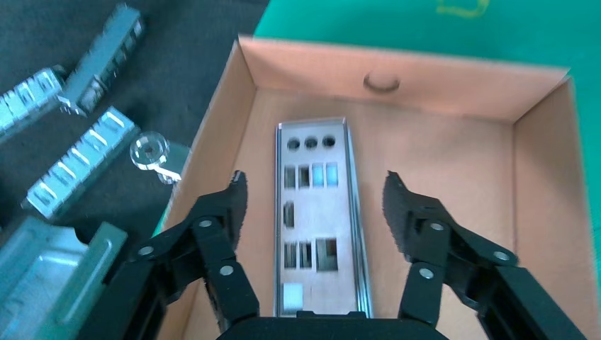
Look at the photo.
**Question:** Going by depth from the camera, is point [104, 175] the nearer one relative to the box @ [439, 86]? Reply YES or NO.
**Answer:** NO

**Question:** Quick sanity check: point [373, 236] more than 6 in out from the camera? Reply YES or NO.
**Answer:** YES

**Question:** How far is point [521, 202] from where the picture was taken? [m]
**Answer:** 0.18

